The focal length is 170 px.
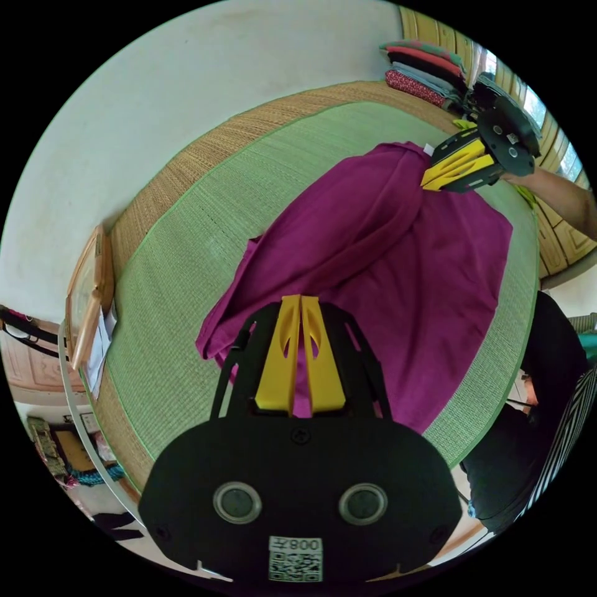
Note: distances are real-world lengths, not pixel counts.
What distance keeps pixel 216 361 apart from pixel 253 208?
9.88 inches

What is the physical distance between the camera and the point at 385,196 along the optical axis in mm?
224

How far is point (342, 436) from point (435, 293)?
22.9cm

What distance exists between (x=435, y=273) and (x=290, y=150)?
1.223 feet

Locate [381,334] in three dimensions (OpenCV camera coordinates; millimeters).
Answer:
(98, 36, 197)

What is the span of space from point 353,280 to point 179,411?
343 mm

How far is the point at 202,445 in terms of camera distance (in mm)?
41

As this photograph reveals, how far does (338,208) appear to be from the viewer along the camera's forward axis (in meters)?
0.235

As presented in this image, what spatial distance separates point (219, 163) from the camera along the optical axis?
31.7 centimetres

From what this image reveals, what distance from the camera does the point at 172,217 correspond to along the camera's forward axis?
29.9cm

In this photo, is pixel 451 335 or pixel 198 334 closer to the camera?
pixel 451 335

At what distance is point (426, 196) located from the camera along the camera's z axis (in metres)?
0.218

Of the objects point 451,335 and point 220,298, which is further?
point 220,298

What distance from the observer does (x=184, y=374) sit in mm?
229

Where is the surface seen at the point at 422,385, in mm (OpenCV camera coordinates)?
(156, 103, 177)

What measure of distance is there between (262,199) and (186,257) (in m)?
0.169

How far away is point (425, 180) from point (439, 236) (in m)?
0.117

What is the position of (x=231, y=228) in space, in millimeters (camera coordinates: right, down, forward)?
(-118, -128, 266)

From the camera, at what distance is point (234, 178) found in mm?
294

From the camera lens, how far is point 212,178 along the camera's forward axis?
30.5cm

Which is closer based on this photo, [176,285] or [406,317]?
[406,317]
